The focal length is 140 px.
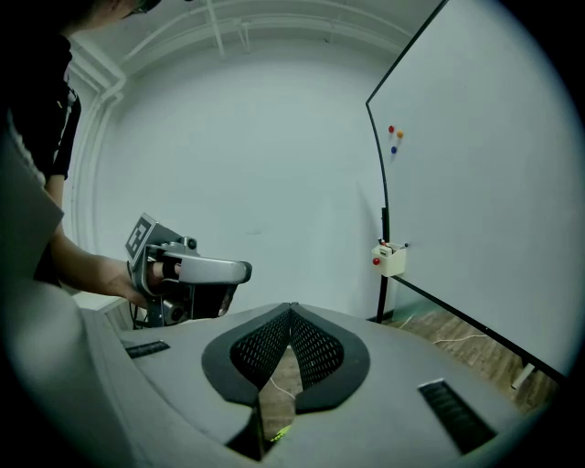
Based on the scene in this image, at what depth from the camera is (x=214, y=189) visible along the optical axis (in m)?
0.906

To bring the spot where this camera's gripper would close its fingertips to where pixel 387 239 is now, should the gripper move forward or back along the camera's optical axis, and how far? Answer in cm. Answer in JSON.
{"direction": "forward", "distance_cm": 46.3}

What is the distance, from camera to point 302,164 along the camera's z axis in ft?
3.090

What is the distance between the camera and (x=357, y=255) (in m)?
1.029

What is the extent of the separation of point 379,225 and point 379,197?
0.227 m

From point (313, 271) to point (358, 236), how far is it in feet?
1.478

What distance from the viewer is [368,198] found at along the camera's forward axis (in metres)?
1.002

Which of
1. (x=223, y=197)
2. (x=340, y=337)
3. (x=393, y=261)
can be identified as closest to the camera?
(x=340, y=337)

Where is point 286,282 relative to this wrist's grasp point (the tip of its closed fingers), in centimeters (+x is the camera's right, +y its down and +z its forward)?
(-4.0, 31.7, 89.3)

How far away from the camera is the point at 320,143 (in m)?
0.939

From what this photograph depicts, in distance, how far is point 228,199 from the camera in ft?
3.021

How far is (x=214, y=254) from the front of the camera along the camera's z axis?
94.0 centimetres

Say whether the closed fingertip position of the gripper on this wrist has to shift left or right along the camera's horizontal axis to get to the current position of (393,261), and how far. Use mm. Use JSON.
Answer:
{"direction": "right", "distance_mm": 392}

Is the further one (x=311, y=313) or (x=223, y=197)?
(x=223, y=197)

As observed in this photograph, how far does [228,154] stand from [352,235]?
111.5cm

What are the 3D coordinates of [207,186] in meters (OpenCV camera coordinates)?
(-0.628, -0.352, 0.899)

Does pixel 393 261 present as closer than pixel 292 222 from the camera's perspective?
Yes

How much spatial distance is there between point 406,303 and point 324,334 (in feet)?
5.434

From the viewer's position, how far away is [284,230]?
969mm

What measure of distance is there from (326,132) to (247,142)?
62.3 cm

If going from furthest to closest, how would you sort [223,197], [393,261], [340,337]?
[223,197], [393,261], [340,337]

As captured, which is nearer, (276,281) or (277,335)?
(277,335)

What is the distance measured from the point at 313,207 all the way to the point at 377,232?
0.577 m

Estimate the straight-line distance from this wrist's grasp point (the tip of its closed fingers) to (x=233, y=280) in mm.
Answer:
54

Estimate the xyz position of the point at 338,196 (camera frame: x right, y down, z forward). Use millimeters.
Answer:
(341, -272, 981)

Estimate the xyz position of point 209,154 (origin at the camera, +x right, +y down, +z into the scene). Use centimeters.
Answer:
(-63.5, -60.2, 88.0)

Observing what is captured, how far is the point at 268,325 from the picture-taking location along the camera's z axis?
0.265 ft
